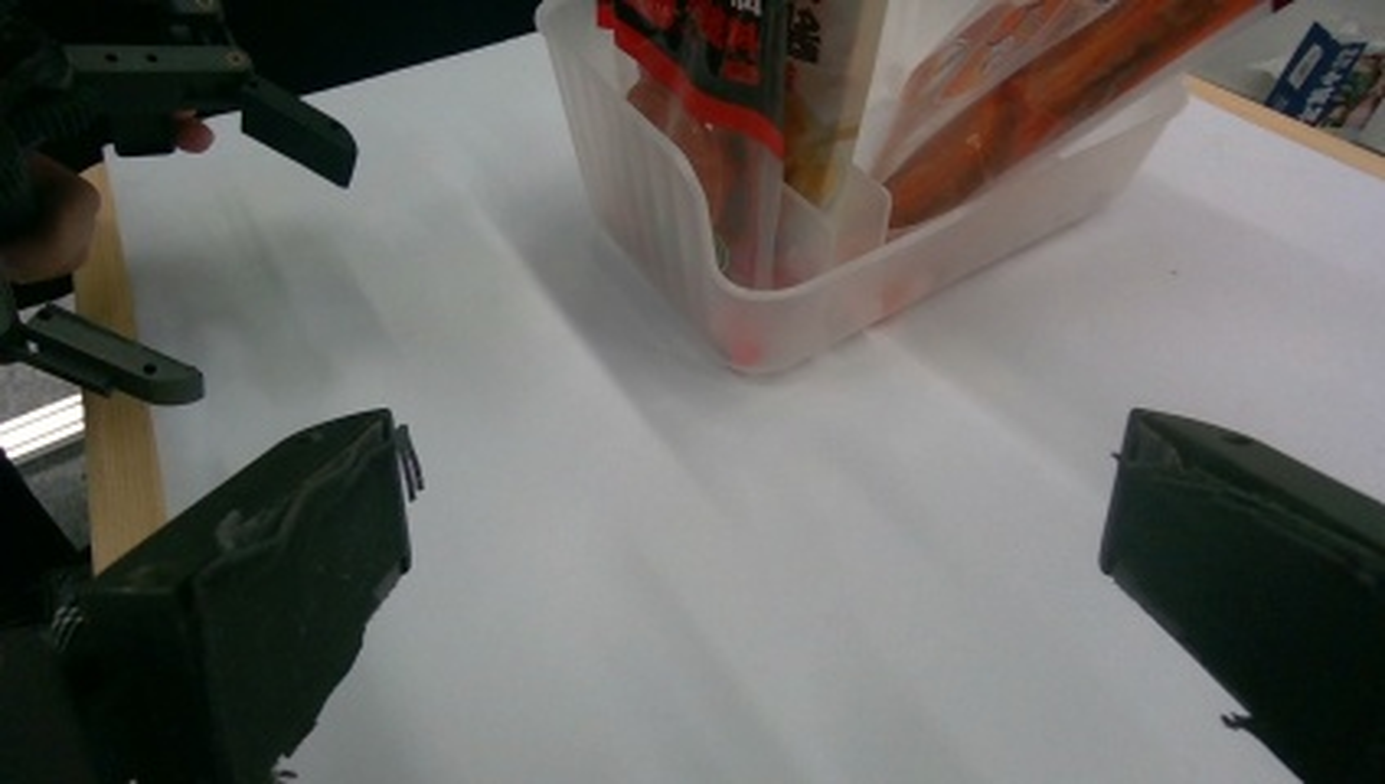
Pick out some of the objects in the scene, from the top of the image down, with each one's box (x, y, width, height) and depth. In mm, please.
1. translucent plastic bin: [536, 0, 650, 372], 236 mm
2. orange sausage package: [869, 0, 415, 232], 231 mm
3. orange sausage package: [611, 0, 176, 287], 203 mm

